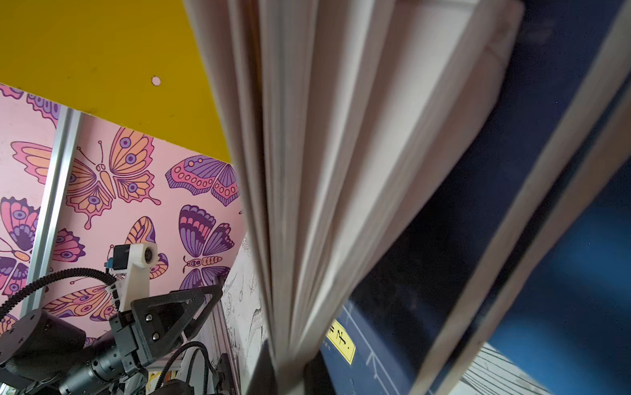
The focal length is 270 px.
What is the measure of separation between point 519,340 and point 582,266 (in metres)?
0.031

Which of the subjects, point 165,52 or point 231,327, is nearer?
point 165,52

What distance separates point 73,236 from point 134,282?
359mm

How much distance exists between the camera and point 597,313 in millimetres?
92

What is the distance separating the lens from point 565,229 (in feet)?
0.324

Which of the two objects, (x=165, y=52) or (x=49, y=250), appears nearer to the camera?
(x=165, y=52)

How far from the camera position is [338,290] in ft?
0.249

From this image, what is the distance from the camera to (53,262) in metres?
0.537

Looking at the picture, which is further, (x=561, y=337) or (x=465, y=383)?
(x=465, y=383)

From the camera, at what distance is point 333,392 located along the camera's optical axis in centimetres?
7.0

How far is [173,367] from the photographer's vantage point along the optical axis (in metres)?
0.596

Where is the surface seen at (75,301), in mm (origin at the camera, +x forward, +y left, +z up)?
(592, 581, -235)

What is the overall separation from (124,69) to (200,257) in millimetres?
607

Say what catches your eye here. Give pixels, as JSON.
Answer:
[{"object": "close book pages", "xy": [327, 131]}]

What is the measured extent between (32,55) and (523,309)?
0.897ft

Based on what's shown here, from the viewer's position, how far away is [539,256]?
94mm

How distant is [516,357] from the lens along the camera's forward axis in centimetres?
10.4

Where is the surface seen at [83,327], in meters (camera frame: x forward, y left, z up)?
(0.627, 0.592, -0.311)
